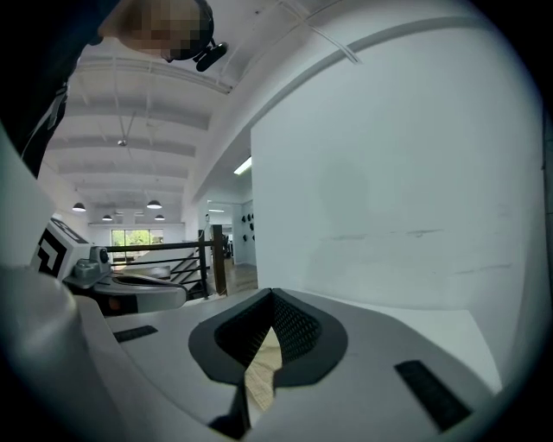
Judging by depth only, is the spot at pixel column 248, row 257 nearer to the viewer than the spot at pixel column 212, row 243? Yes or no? no
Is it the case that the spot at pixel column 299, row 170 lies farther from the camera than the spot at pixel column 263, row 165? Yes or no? no
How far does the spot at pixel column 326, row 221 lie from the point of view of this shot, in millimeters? about 585 mm
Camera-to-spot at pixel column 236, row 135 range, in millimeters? about 1138 mm
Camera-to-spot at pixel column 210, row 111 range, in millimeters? about 1864 mm
